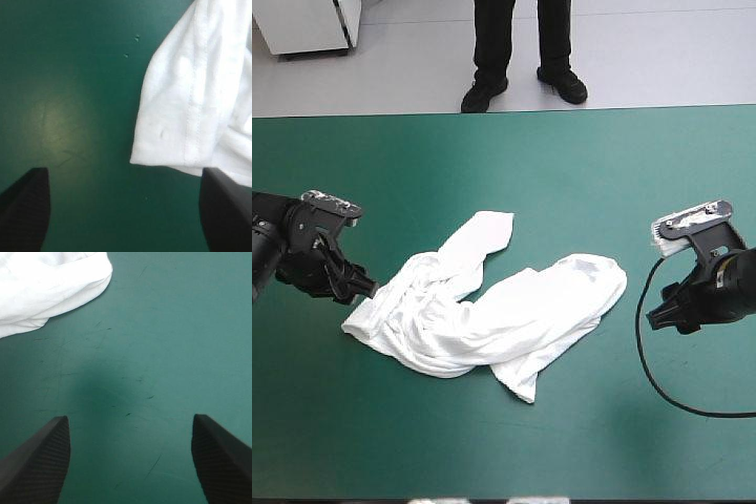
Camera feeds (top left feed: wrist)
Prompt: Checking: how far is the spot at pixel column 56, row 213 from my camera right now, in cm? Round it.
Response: Around 25 centimetres.

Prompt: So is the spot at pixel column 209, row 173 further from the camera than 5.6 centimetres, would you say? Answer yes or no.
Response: Yes.

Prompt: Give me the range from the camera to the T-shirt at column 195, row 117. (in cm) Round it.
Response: Around 20 centimetres.

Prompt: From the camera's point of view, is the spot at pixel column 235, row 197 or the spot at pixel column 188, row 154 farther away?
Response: The spot at pixel column 188, row 154.

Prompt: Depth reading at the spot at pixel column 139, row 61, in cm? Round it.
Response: Around 22 centimetres.

